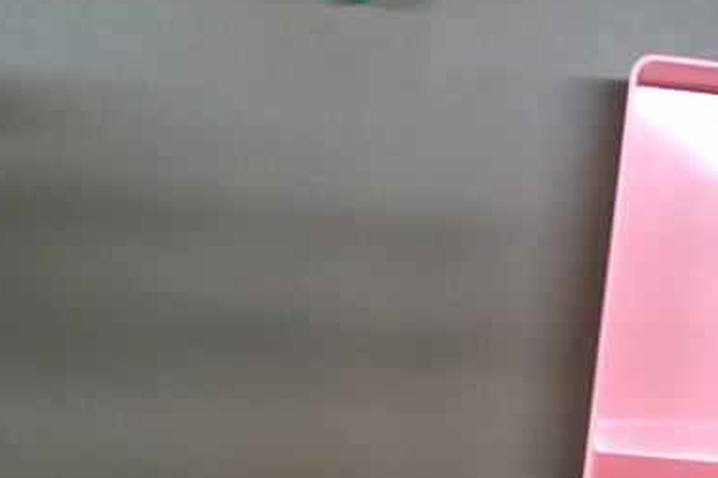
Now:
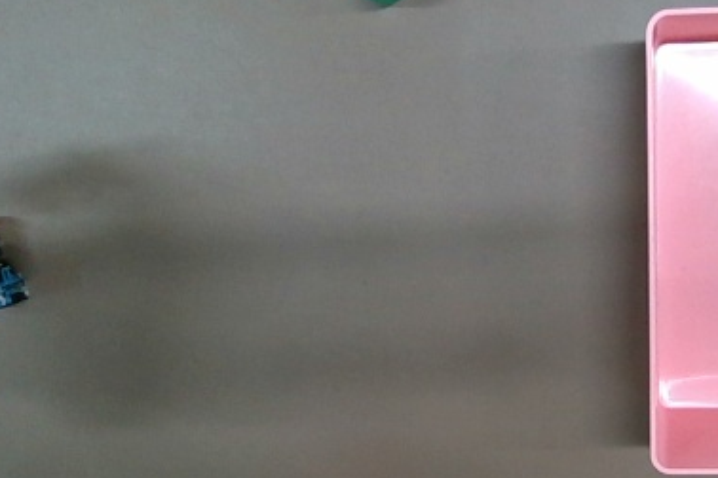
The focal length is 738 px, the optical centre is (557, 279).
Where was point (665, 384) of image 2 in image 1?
[601, 427]
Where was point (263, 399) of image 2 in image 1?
[164, 402]
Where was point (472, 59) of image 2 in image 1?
[441, 72]
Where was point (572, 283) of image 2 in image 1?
[516, 315]
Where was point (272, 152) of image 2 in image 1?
[211, 138]
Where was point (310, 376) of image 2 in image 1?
[221, 382]
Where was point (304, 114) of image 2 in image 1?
[253, 103]
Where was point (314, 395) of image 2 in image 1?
[223, 403]
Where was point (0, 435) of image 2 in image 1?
out of view
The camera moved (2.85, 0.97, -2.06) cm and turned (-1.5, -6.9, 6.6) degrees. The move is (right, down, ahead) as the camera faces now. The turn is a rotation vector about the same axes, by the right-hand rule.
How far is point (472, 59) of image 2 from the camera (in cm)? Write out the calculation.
Match in image 1: (441, 72)
Lens distortion: small
With the camera's turn undone = (441, 72) rotated by (1.5, 6.9, -6.6) degrees = (506, 64)
Disparity in x = 506 − 472 = 34 px
Pixels from centre = 506 − 557 = -51 px
Depth = (focal length × move right − pixels from centre × move ahead) / disparity = (738 × 2.85 − (-51) × (-2.06)) / 34 = (2103.3 − 105.06) / 34 = 1998.24 / 34 = 58.8 cm
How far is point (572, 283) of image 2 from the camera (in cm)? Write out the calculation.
Match in image 1: (516, 315)
Lens distortion: small
With the camera's turn undone = (516, 315) rotated by (1.5, 6.9, -6.6) degrees = (608, 295)
Disparity in x = 608 − 572 = 36 px
Pixels from centre = 608 − 557 = 51 px
Depth = (focal length × move right − pixels from centre × move ahead) / disparity = (738 × 2.85 − 51 × (-2.06)) / 36 = (2103.3 − (-105.06)) / 36 = 2208.36 / 36 = 61.3 cm
